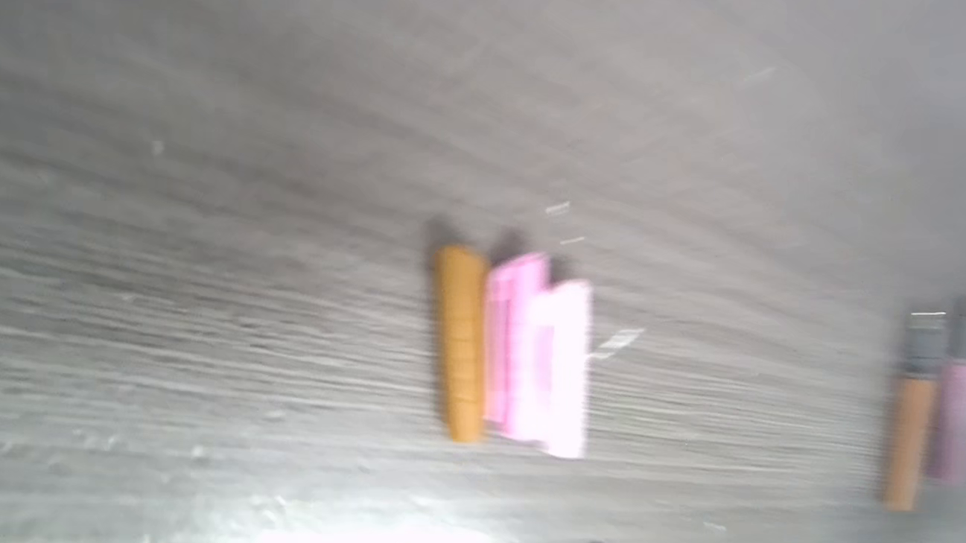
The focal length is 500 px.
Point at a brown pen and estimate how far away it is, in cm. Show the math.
Location: (926, 340)
Endpoints: (900, 510), (930, 312)
Size in pixels = sqrt((930 - 900)^2 + (510 - 312)^2) = 200 px
Physical size ≈ 12.3 cm
Distance = focal length * physical size / size in pixels = 500 * 12.3 / 200 = 30.8 cm
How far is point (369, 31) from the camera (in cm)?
14.3
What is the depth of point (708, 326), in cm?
22.5
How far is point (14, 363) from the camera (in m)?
0.116
